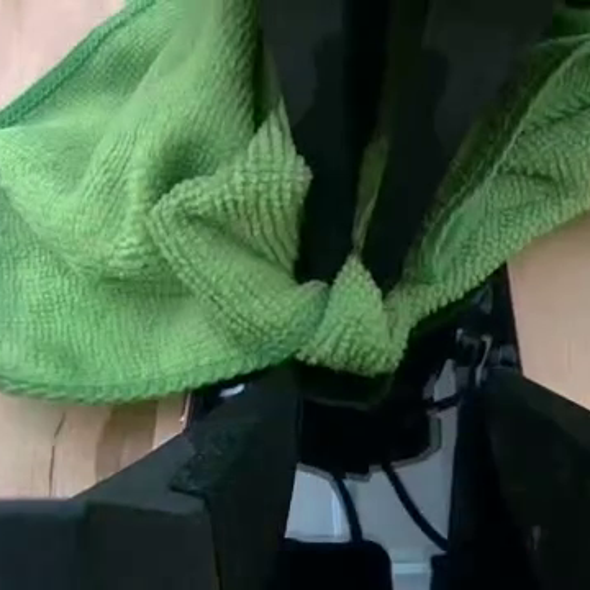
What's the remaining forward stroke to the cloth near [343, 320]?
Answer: 0.5 cm.
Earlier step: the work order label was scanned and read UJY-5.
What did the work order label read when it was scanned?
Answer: The work order label read UJY-5.
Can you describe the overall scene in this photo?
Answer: A green textured cloth is bunched up around the dark fingers of a gripper, above a light wood-toned surface. Black parts of the device and a couple of dark cables show in the lower part of the view, with a pale grey area behind them.
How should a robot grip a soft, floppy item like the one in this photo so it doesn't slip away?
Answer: Pinch a gathered fold firmly and lift slowly, keeping the loose edges from snagging.
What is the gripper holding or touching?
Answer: A green cloth
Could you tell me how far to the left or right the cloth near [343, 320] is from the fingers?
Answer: Left: 1.1 cm.
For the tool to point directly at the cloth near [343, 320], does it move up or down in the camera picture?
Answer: Up.
